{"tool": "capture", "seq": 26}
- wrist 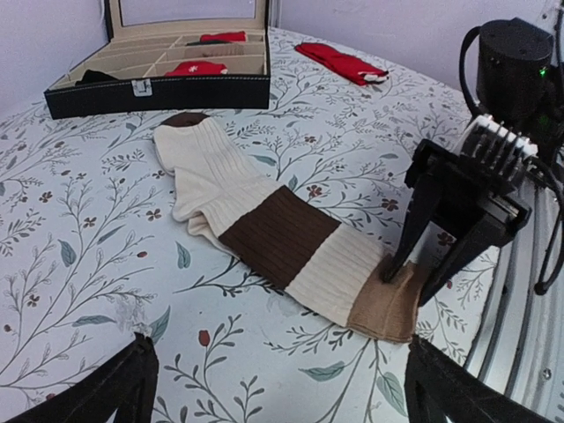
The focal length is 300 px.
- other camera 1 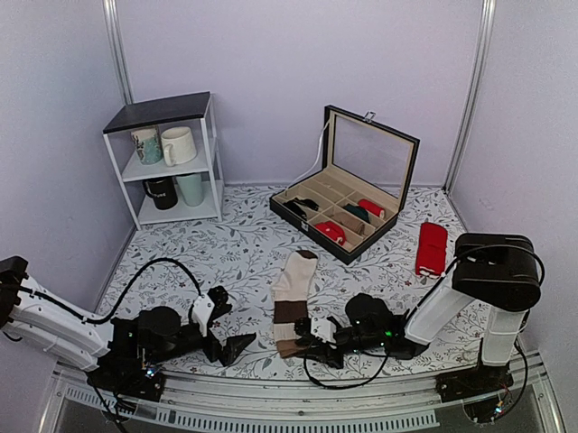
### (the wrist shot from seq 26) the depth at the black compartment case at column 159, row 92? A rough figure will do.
35 centimeters

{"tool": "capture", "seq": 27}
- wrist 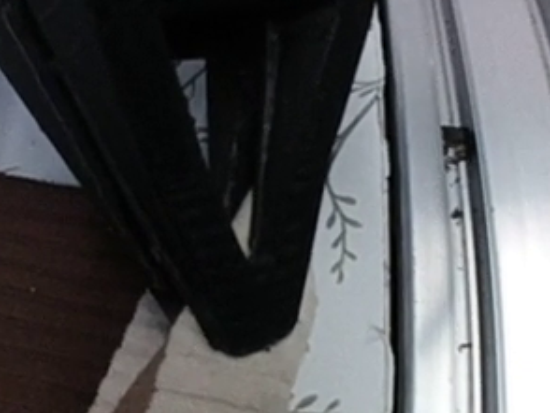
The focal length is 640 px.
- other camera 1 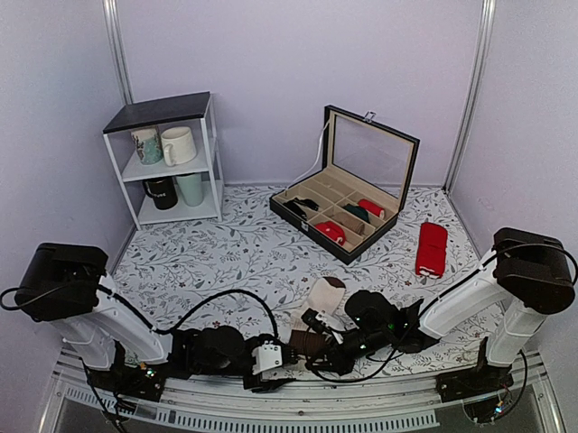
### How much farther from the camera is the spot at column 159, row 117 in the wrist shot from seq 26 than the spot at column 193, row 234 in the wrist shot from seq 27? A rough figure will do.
26 centimeters

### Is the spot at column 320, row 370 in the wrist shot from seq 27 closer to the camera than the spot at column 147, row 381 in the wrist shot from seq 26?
no

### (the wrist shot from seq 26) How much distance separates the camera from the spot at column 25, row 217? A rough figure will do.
23 centimeters

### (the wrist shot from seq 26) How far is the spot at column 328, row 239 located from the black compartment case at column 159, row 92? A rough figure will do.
29 centimeters

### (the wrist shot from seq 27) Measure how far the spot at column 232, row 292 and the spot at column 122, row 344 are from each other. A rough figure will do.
4 centimeters

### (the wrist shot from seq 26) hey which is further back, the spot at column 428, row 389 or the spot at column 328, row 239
the spot at column 328, row 239

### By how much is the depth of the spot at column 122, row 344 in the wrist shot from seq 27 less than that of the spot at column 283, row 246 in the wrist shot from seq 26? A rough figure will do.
9 centimeters

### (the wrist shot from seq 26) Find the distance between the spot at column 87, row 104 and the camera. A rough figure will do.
35 centimeters

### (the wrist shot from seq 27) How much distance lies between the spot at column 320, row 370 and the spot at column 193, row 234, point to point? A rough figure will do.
4 centimeters

